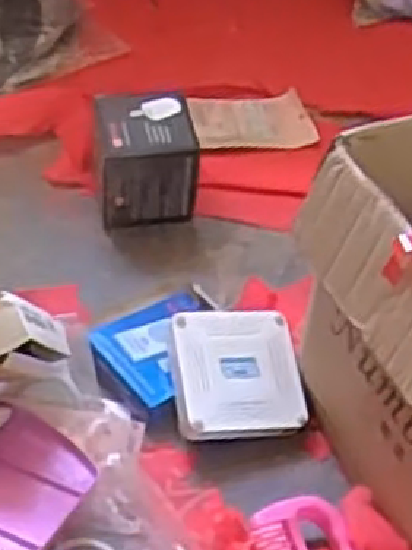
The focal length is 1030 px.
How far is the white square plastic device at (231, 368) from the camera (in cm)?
101.9
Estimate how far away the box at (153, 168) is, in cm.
122.5
